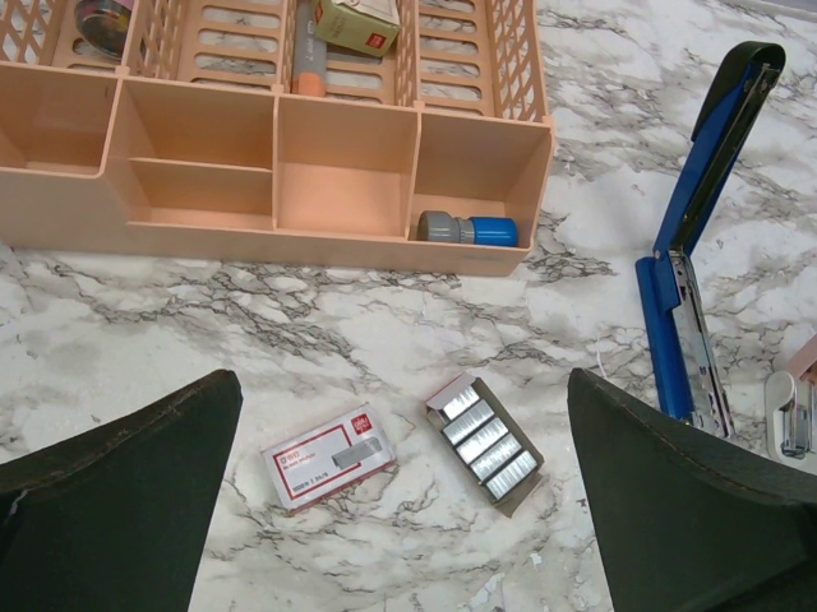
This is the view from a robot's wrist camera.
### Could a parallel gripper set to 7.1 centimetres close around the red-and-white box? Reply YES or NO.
YES

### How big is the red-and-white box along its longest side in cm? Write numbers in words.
Seven centimetres

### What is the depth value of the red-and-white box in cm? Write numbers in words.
Thirty-two centimetres

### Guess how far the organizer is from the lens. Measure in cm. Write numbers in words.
Twenty-seven centimetres

